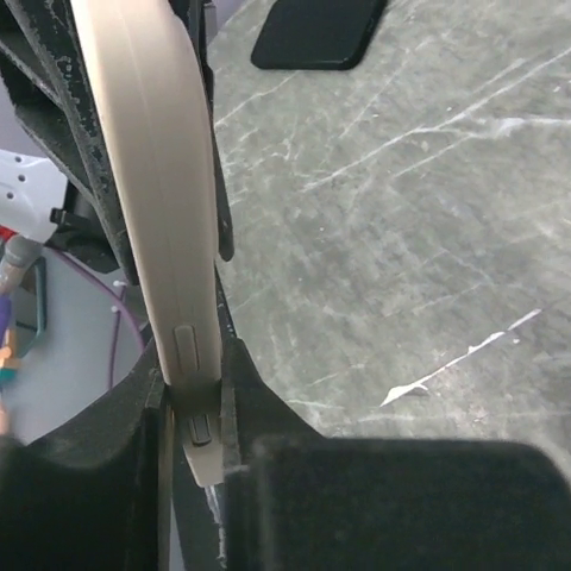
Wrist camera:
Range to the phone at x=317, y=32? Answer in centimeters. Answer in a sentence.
Relative to the camera, the phone at x=317, y=32 sits at a depth of 47.7 centimetres.

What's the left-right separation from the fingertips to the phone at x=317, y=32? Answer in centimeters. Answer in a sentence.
I need to move sideways to line up with the phone at x=317, y=32, and the move is 9.1 centimetres to the right.

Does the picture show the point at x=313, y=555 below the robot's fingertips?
Yes.

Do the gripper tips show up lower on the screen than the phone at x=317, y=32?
Yes.

